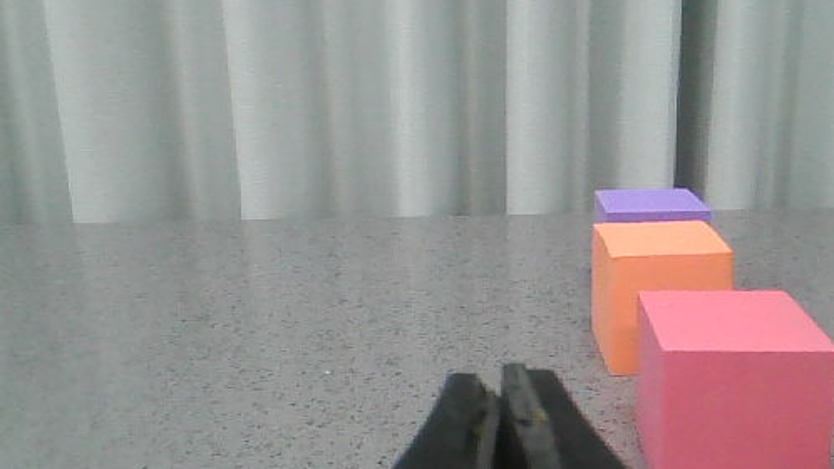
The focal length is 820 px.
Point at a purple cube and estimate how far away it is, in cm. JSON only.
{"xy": [669, 201], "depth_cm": 49.7}
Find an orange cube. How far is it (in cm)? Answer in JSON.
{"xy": [665, 255], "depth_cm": 38.9}
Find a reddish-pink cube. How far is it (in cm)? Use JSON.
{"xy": [739, 367], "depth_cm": 28.4}
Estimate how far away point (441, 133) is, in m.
0.72
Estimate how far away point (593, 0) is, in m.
0.70
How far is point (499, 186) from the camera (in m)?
0.75
